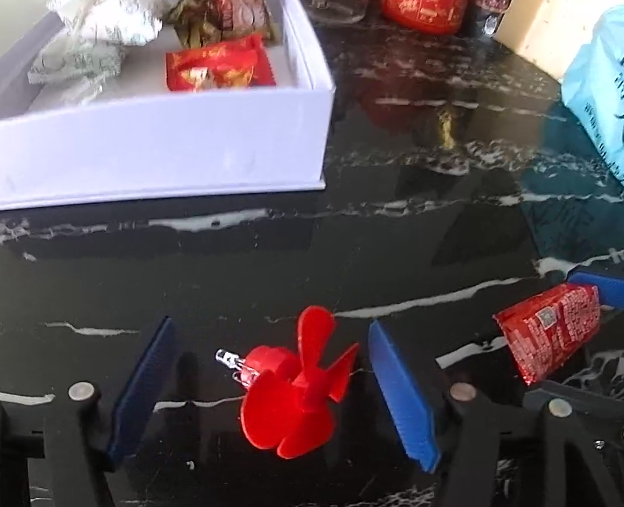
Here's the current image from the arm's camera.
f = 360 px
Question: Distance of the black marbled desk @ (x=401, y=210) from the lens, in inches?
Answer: 7.2 inches

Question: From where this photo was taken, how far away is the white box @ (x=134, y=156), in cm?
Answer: 14.6 centimeters

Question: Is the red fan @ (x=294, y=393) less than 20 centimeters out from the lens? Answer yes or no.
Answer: yes

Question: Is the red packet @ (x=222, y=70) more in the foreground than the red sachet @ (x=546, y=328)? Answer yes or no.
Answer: no

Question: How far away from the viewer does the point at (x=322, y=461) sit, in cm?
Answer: 11.6 centimeters

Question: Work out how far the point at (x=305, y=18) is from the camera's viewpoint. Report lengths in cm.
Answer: 18.1 centimeters

